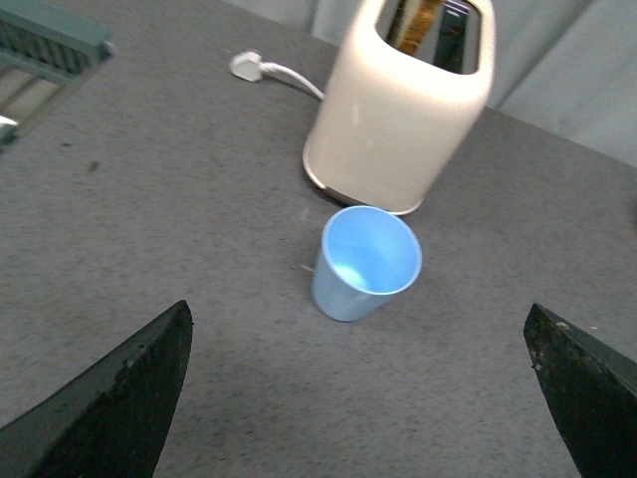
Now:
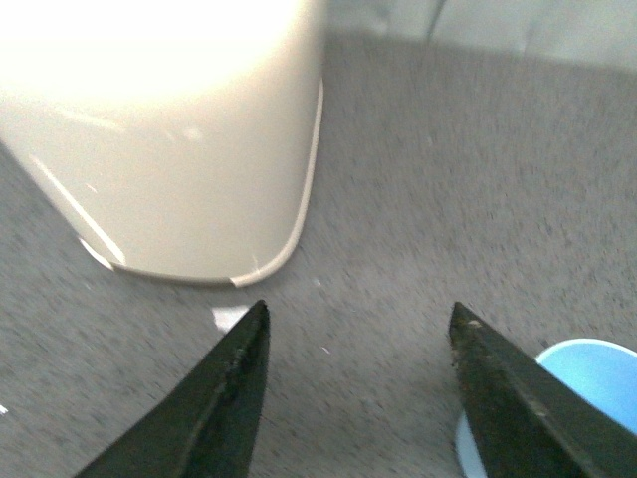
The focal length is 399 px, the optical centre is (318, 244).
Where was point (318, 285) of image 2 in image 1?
[428, 231]
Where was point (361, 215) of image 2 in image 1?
[451, 202]
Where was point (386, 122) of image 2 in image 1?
[467, 154]
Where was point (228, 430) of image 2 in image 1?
on the gripper
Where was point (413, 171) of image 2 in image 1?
[481, 186]
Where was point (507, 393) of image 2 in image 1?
on the gripper
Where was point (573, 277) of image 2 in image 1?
[568, 266]
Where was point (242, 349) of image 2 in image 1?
on the gripper
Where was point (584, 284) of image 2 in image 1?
[573, 271]
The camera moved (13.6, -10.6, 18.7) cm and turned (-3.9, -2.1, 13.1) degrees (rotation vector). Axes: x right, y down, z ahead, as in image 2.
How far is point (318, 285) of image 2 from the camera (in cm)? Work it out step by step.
Same point in image 1: (428, 231)
Lens distortion: small
Corrected for the turn = (428, 231) rotated by (3.9, 2.1, -13.1) degrees = (436, 177)
Parallax in x = 436 - 318 = 118 px
Pixels from centre = 436 - 318 = 118 px
Depth = (focal length * move right - pixels from centre * move ahead) / parallax = (399 * 13.6 - 118 * 18.7) / 118 = (5426.4 - 2206.6) / 118 = 3219.8 / 118 = 27.3 cm
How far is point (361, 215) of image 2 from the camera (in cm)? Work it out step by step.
Same point in image 1: (451, 202)
Lens distortion: small
Corrected for the turn = (451, 202) rotated by (3.9, 2.1, -13.1) degrees = (453, 142)
Parallax in x = 453 - 361 = 92 px
Pixels from centre = 453 - 318 = 135 px
Depth = (focal length * move right - pixels from centre * move ahead) / parallax = (399 * 13.6 - 135 * 18.7) / 92 = (5426.4 - 2524.5) / 92 = 2901.9 / 92 = 31.5 cm
